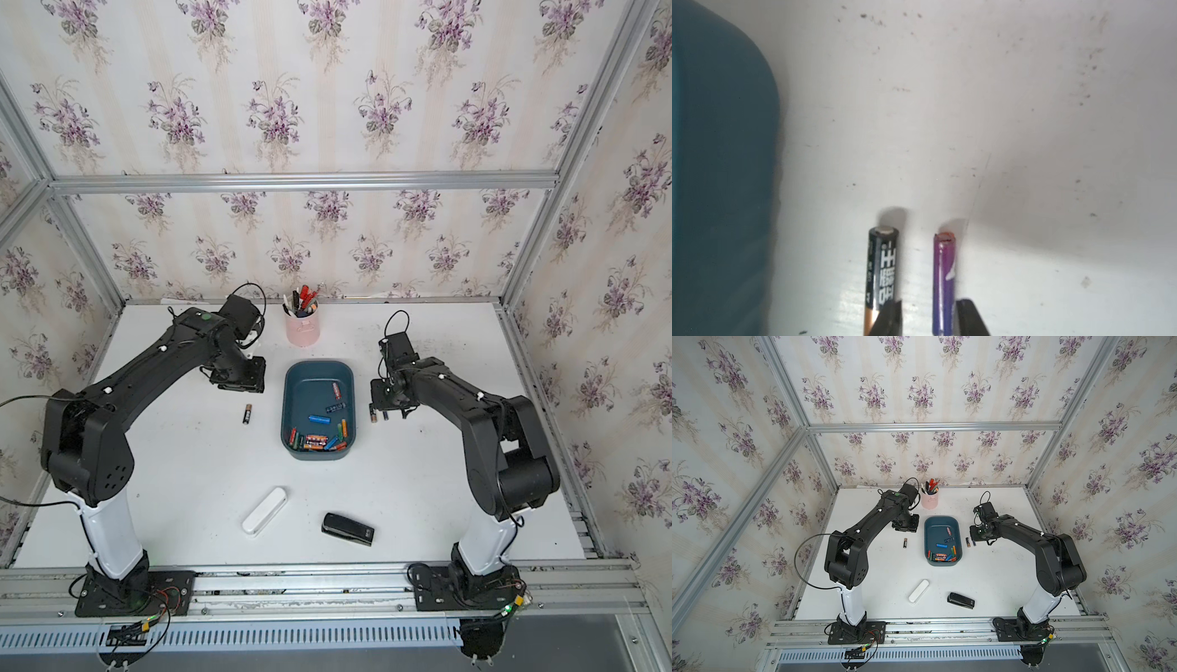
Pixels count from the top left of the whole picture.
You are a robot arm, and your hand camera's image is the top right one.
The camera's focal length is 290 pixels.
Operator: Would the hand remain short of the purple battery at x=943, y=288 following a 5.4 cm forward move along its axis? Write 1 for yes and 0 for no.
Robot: 0
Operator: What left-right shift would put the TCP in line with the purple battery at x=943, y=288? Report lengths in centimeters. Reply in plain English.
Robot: 0.9 cm right.
